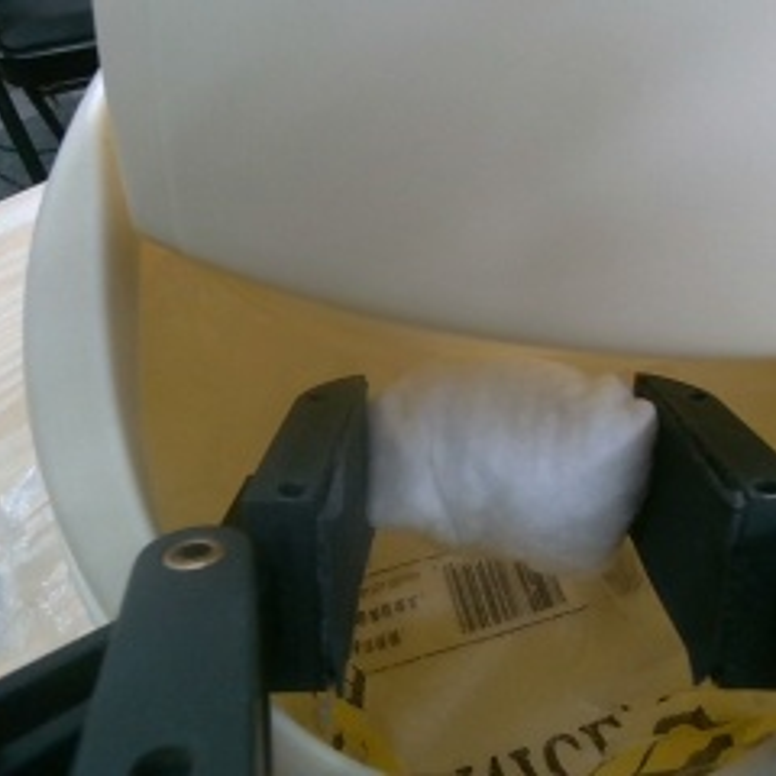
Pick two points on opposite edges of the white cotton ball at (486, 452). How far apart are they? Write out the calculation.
True span ~ 3.7 cm
Endpoints: (371, 428), (644, 485)
Apparent span = sqrt((644 - 371)**2 + (485 - 428)**2) = 279 px
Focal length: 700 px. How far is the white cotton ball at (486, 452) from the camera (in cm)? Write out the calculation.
Distance = focal length * true span / apparent span = 700 * 3.7 / 279 = 9.3 cm
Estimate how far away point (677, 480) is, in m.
0.085
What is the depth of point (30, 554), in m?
0.208
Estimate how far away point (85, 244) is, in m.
0.073
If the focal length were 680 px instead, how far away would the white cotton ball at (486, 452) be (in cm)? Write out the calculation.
Distance = focal length * true span / apparent span = 680 * 3.7 / 279 = 9.0 cm
